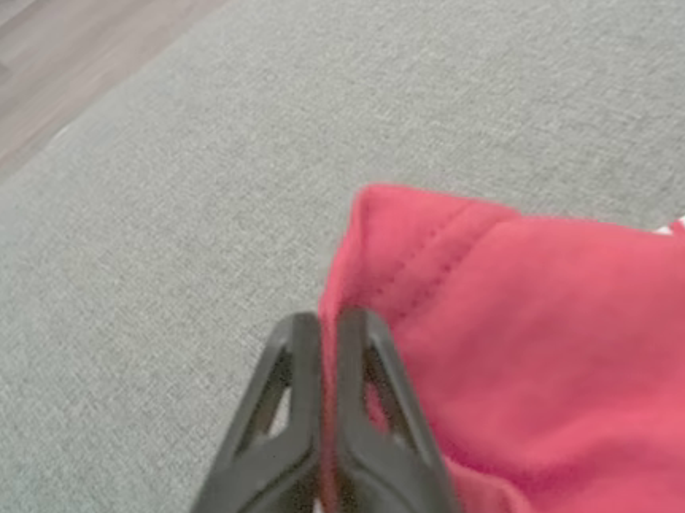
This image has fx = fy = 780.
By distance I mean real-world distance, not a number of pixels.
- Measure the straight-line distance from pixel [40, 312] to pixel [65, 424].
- 0.076m.
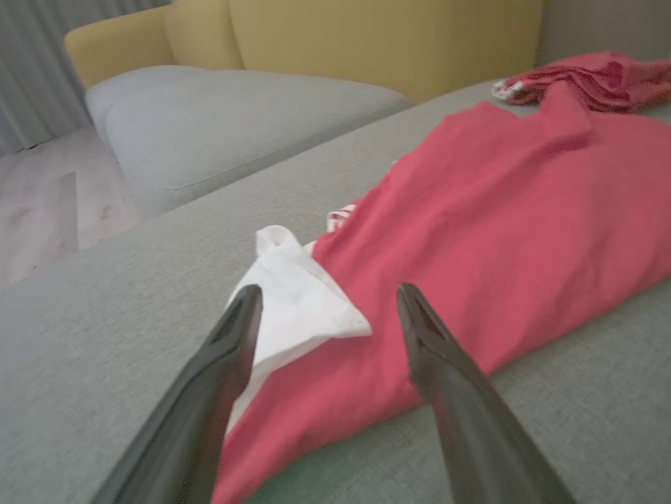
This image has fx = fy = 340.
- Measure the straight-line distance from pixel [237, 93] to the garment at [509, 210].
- 0.771m.
